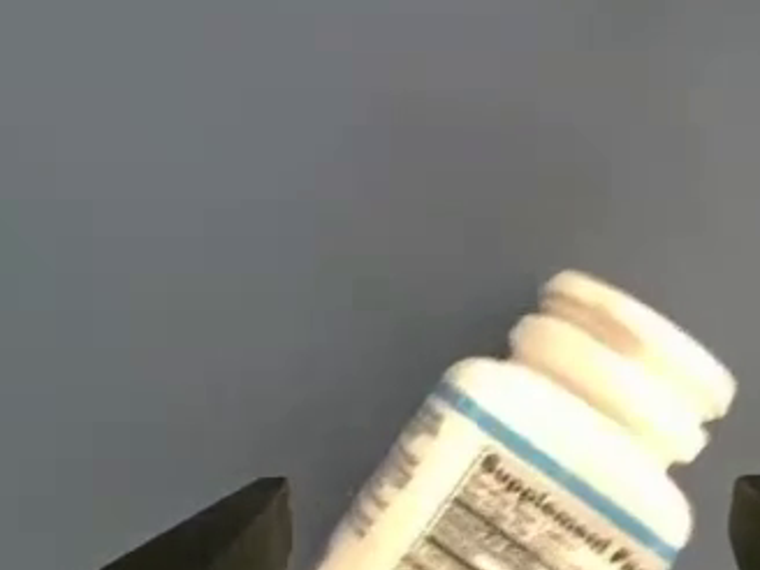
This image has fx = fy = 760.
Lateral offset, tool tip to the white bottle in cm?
left: 0.3
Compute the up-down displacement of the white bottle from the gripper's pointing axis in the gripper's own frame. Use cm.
down: 0.5
